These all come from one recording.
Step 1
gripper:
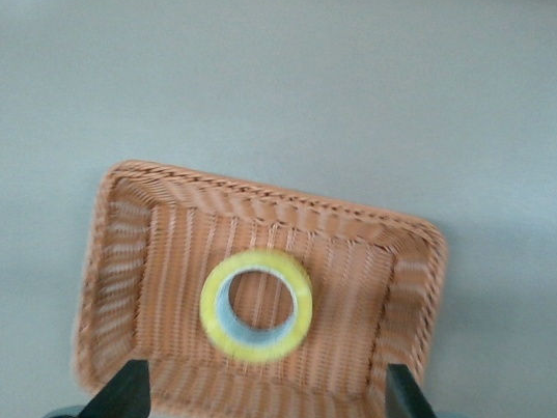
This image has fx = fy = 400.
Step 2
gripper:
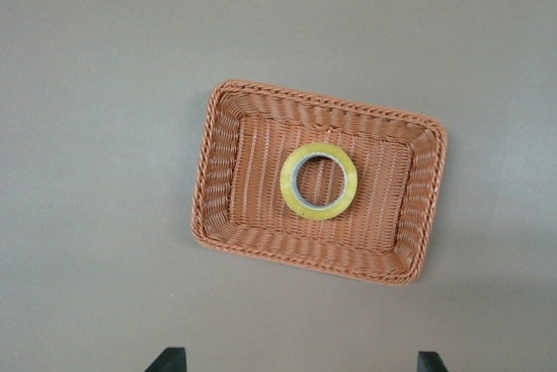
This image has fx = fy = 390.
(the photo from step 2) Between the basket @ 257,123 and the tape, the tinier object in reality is the tape.
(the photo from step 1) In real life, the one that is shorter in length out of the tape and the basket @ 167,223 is the tape.
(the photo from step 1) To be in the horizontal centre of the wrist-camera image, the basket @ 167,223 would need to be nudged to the right.
